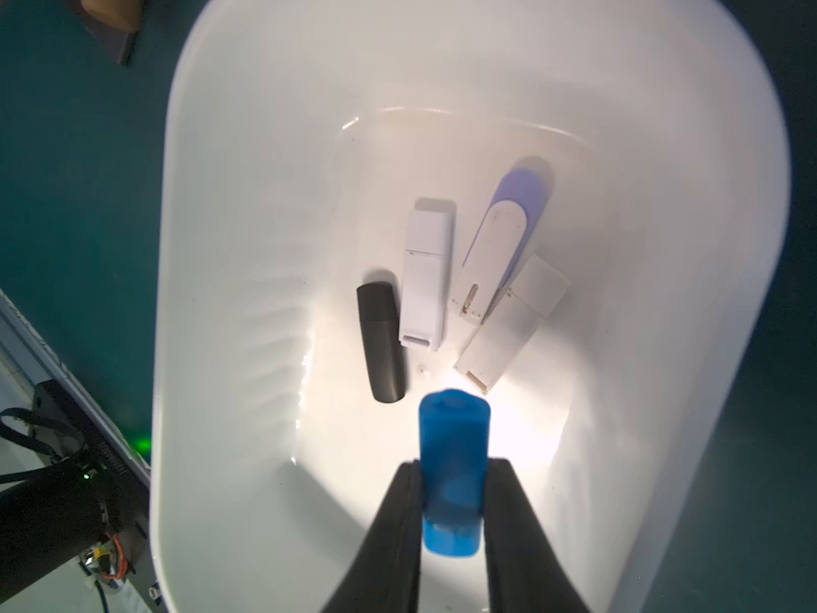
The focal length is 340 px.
What up/down adjustment of the end effector, in its own frame, centers it on the blue usb flash drive located at x=454, y=451? Answer in mm. Just the number. Count down as positive.
-19
What's the depth to the blue usb flash drive located at x=454, y=451? Answer in mm. Just the number.
83
what sideways move puts the gripper in line with the blue usb flash drive located at x=454, y=451? Answer in mm. Just the number. Count right as positive.
+3
